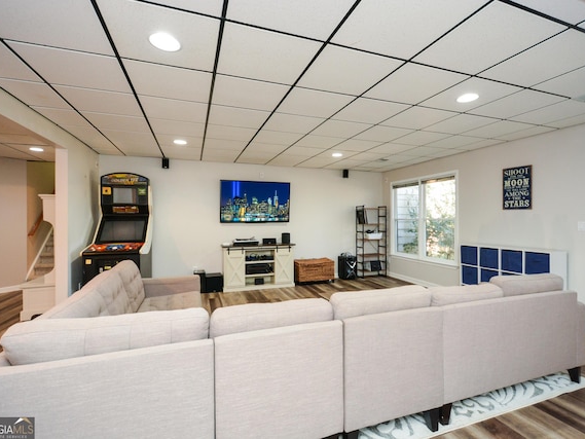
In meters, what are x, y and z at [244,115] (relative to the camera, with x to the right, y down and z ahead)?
(-0.53, -1.14, 3.13)

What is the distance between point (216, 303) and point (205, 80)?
11.2ft

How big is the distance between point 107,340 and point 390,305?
5.12 ft

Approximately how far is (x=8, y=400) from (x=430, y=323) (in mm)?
2107

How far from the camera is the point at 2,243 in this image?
5.15 meters

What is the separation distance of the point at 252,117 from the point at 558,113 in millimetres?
3352

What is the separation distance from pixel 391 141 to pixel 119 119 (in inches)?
139

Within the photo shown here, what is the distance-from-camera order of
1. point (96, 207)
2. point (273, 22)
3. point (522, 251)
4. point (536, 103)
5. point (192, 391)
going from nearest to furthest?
1. point (192, 391)
2. point (273, 22)
3. point (536, 103)
4. point (522, 251)
5. point (96, 207)

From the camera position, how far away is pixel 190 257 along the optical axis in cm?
559

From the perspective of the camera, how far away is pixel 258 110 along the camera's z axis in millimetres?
2984

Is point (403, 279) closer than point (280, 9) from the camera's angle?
No

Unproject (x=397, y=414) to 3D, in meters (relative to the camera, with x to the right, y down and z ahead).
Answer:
(0.64, 1.19, 1.73)

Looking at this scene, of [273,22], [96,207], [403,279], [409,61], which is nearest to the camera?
[273,22]

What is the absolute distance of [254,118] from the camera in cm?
323

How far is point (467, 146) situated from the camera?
4.45m

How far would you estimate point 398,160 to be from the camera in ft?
18.3

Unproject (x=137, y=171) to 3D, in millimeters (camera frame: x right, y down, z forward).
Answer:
(-2870, -897, 5342)

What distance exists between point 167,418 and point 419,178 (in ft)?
18.9

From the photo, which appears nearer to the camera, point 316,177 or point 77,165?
point 77,165

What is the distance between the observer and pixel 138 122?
3.39m

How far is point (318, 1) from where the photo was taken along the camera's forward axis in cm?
147

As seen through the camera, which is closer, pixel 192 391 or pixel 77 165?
pixel 192 391

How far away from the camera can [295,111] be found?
3013mm
